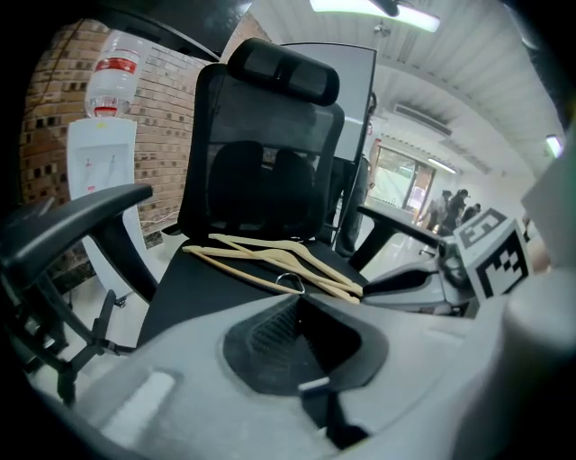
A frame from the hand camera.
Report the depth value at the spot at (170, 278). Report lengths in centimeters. I'd estimate 19.6 centimeters.
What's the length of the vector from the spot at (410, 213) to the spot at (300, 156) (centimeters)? Approximately 505.7 centimeters.
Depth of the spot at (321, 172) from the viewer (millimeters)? Maybe 430 millimeters.
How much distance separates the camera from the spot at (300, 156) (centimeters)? 38.9 centimeters or so.
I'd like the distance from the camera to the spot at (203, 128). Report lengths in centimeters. I'd estimate 26.1 centimeters.
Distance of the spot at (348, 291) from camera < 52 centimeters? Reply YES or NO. YES.
